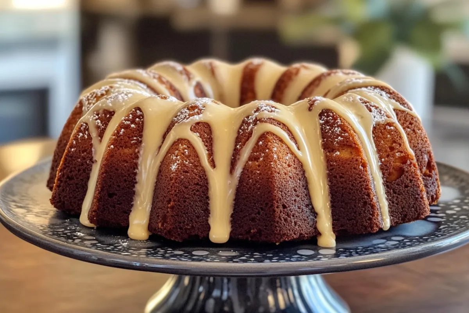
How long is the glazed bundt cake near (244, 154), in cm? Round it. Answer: 27
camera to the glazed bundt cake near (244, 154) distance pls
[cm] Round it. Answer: 65
